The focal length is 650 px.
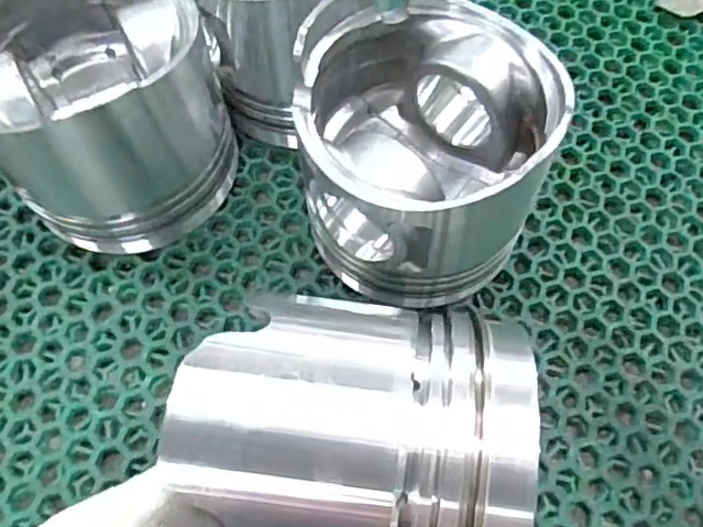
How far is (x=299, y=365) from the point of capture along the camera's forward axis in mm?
169

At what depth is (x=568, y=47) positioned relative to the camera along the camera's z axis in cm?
33.2

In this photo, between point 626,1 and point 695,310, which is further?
point 626,1

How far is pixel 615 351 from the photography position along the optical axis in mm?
261

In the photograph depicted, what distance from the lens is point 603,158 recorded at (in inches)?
11.87

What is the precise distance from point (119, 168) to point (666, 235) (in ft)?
0.76

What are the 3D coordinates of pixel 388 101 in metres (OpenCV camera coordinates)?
(0.016, -0.068, 0.273)

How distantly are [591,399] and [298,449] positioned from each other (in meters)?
0.15

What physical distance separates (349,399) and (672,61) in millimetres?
272

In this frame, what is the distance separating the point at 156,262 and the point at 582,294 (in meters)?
0.18

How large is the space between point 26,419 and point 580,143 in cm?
26.6

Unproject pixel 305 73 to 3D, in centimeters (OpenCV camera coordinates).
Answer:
(-1.5, -6.5, 22.1)

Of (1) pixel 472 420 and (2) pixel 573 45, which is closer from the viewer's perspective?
(1) pixel 472 420

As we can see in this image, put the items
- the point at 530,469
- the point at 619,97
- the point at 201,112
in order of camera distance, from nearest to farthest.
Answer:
the point at 530,469, the point at 201,112, the point at 619,97

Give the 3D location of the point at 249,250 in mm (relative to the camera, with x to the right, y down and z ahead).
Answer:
(-44, -6, 285)

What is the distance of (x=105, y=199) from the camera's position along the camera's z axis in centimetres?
27.0

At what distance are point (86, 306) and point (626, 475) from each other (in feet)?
0.74

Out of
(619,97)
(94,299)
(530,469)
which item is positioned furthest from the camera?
(619,97)

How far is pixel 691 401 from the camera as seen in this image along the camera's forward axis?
0.826 ft

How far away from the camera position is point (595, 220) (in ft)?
0.94

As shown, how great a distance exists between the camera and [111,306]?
27.6 cm

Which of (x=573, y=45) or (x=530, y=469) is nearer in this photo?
(x=530, y=469)

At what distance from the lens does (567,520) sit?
234 mm
